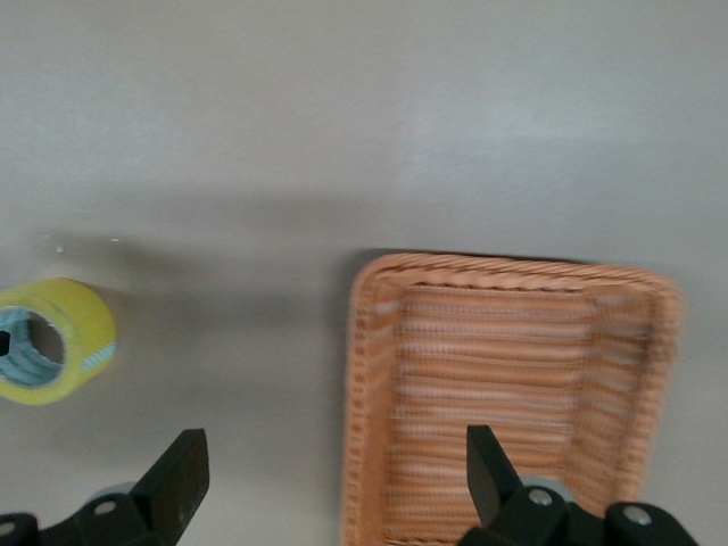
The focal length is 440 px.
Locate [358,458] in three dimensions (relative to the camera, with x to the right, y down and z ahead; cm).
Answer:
(-0.7, 15.4, 36.8)

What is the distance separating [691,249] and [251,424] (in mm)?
423

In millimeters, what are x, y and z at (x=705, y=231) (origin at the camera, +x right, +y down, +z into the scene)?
(282, -36, 363)

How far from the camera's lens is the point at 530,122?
13.84 inches

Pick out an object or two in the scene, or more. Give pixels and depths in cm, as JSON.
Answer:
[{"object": "tape", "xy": [51, 342], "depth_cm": 41.9}, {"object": "basket", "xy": [512, 388], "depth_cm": 40.2}]

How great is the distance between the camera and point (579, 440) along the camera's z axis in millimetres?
399

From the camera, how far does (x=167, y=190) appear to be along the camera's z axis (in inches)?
15.02

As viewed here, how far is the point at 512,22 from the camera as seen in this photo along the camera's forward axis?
1.102ft

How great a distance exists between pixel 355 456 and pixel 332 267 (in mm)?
161

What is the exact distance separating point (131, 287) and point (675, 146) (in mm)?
481

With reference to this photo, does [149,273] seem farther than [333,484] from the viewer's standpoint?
No

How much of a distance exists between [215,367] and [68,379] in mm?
122

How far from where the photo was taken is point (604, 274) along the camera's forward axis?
33.2 centimetres

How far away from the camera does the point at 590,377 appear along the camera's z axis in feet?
1.267

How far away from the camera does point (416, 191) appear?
0.369 metres

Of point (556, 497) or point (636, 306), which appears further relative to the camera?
point (636, 306)

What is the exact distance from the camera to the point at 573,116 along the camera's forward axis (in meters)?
0.349

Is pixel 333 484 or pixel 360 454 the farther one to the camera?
pixel 333 484
